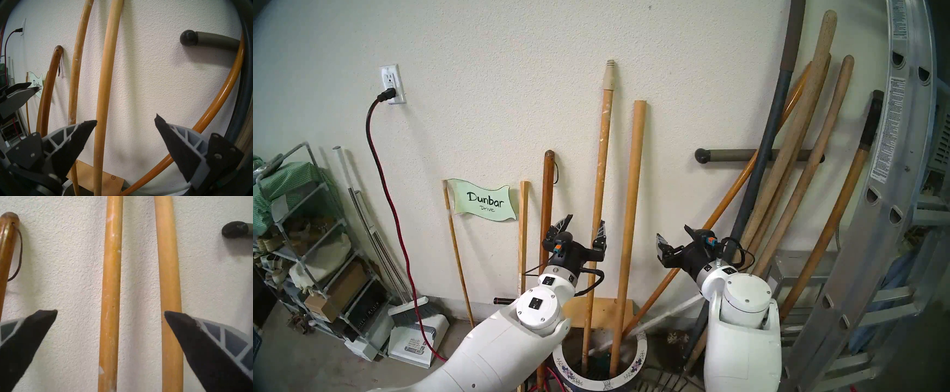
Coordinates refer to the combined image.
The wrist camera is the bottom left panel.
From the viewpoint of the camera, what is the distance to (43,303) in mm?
280

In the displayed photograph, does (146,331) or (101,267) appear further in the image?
(146,331)

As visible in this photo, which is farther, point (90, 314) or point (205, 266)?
point (205, 266)

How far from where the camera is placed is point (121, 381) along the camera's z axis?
0.355 m

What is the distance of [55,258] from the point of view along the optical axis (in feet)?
0.895

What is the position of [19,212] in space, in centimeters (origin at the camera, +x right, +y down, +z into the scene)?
(-17.2, -12.7, 24.0)

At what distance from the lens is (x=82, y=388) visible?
1.083 feet

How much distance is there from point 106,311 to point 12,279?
16.6 centimetres

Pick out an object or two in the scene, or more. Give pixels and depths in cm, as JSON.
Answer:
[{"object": "paint-flecked stick", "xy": [112, 239], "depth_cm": 22.0}, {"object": "plain pale dowel", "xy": [165, 239], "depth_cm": 25.9}]

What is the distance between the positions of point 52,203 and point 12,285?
0.149 m

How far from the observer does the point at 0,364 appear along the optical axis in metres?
0.066

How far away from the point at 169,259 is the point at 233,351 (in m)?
0.200

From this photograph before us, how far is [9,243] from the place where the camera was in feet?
0.703

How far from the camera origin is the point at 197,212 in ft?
1.136

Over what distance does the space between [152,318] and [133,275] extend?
0.094 meters

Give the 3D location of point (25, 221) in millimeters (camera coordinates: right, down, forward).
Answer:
(-162, -114, 246)

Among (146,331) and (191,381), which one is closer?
(146,331)

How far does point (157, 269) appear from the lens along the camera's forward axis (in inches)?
13.29
